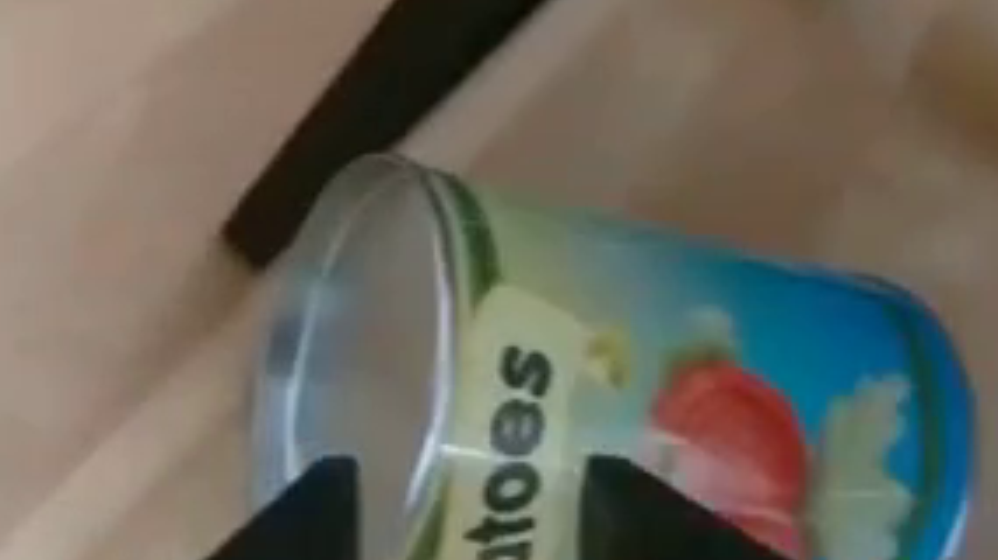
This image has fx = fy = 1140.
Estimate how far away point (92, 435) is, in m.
0.188
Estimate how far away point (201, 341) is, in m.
0.205
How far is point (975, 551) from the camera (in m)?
0.275
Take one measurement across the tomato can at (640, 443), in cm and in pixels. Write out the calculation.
Physical span: about 11.0 cm
Opposite edges: (263, 346), (965, 527)
Apparent span = sqrt((965 - 263)^2 + (527 - 346)^2) = 725 px
